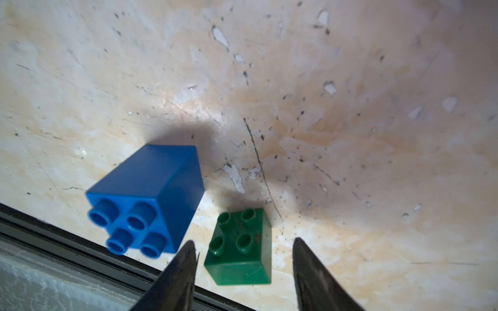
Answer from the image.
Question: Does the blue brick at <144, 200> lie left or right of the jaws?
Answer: Left

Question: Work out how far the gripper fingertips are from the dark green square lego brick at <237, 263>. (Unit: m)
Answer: Approximately 0.010 m

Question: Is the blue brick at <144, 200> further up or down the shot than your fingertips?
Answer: Up

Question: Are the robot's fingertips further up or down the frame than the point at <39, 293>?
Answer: Up

